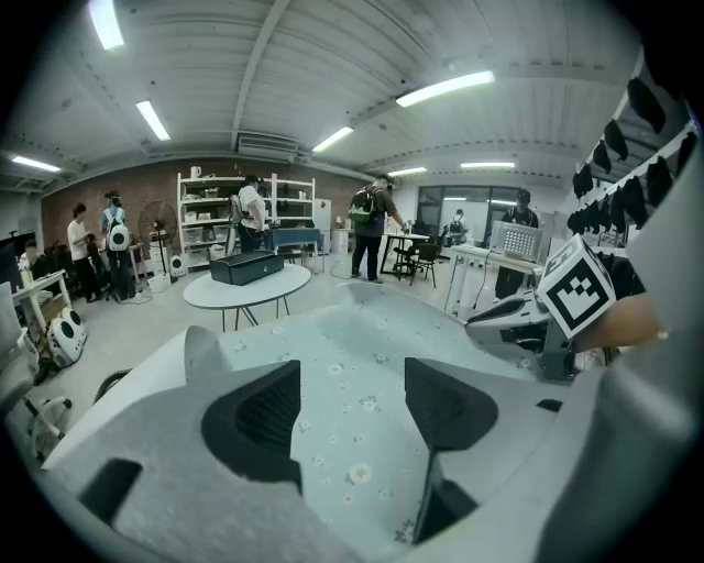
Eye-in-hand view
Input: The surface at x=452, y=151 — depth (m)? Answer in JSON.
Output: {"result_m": 2.83}
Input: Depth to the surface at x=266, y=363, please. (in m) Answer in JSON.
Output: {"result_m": 0.23}
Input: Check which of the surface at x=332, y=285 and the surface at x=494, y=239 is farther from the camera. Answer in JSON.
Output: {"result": "surface at x=332, y=285"}
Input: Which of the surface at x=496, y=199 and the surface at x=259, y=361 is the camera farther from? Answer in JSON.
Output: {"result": "surface at x=496, y=199"}
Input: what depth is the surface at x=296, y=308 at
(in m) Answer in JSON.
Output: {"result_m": 1.77}
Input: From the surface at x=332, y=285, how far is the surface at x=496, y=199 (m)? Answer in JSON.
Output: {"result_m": 5.44}
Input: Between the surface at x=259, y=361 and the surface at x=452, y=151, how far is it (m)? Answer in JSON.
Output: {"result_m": 4.66}
